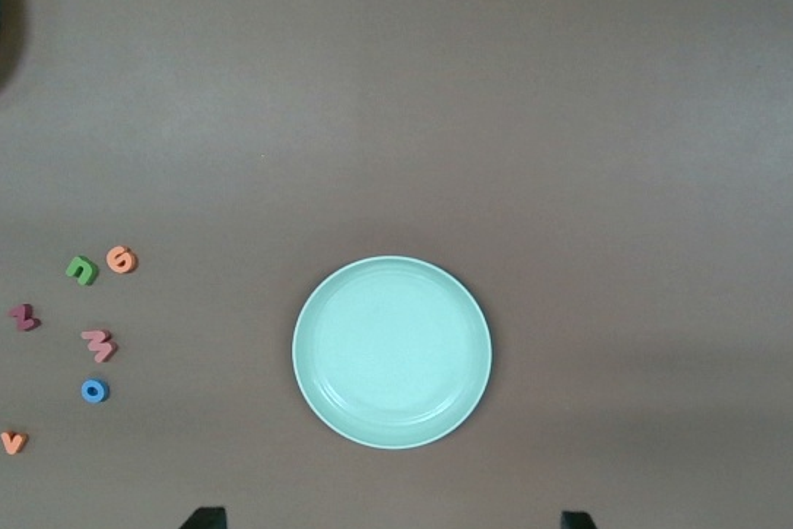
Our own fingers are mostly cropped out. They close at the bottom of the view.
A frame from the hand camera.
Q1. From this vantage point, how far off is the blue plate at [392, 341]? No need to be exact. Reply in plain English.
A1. The blue plate at [392, 341] sits about 58 centimeters away.

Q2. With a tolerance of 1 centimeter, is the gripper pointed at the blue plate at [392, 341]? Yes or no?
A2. No.

